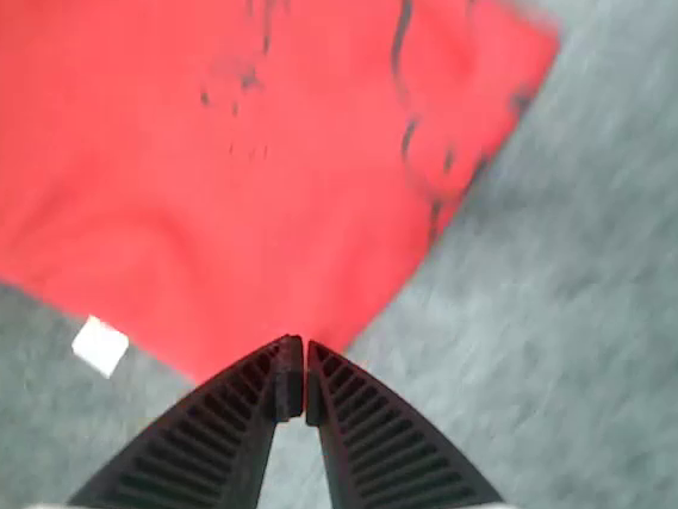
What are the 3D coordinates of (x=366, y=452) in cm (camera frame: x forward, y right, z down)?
(9.3, 0.5, 3.4)

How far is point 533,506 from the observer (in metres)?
0.220

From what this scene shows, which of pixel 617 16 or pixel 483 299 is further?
pixel 483 299

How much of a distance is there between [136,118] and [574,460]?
8.07 inches

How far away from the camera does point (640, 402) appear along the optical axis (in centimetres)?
20.3

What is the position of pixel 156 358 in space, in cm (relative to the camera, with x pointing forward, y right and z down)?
(19.7, -6.7, 3.8)

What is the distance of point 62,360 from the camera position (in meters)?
0.198

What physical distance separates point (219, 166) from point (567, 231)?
0.118 metres

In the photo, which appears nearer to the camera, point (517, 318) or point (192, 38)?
point (192, 38)

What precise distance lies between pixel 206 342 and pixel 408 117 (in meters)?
0.105

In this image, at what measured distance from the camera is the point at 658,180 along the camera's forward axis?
17.7 cm

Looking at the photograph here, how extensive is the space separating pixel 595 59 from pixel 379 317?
0.107 m

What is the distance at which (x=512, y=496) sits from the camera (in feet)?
0.716

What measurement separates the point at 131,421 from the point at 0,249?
78 millimetres

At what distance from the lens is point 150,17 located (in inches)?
6.38

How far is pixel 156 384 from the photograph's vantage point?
0.201 metres

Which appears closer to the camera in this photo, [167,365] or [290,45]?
[290,45]

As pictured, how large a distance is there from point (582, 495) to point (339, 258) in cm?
14.4

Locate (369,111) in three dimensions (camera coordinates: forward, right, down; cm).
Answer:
(16.8, 1.0, -4.5)

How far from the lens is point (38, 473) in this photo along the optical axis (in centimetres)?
21.5

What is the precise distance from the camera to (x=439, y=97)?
165 millimetres
